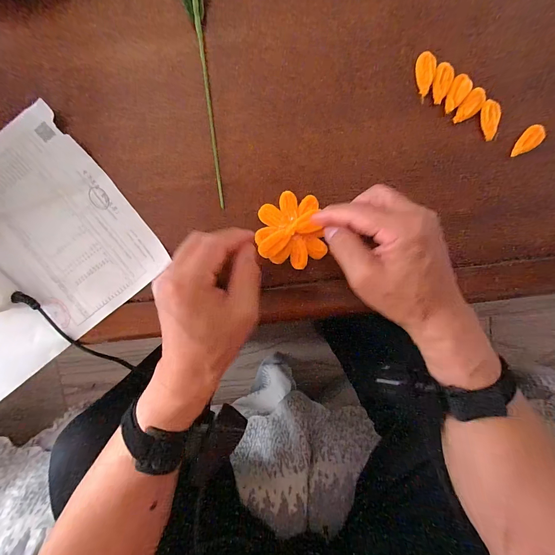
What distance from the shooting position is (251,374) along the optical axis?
804mm

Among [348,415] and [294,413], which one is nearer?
[294,413]

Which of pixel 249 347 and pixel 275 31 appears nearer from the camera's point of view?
pixel 275 31

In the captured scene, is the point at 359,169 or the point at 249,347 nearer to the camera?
the point at 359,169

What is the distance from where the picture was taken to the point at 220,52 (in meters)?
0.291

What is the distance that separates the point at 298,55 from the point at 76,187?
0.273 metres

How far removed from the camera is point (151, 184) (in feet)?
1.003

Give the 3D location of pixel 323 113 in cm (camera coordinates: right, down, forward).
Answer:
(4.9, -17.5, 30.0)

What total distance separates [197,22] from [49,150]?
199 mm

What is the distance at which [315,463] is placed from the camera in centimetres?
47.0

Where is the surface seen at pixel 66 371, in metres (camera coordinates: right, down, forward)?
(-0.584, 0.261, 0.783)

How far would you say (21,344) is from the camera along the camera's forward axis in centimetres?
31.9

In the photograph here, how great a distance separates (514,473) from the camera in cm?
22.4

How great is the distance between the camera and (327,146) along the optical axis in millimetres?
304

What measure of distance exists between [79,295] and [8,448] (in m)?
0.505

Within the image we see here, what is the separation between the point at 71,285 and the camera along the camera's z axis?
0.308 metres

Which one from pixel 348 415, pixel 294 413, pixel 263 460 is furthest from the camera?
pixel 348 415

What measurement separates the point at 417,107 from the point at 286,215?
0.179 m

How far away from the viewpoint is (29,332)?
0.316m

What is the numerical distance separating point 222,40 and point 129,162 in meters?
0.159

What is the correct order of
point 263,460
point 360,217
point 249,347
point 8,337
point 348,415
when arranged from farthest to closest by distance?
1. point 249,347
2. point 348,415
3. point 263,460
4. point 8,337
5. point 360,217

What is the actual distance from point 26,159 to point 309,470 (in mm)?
561

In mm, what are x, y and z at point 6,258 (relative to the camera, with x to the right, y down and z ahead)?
(-291, -20, 303)
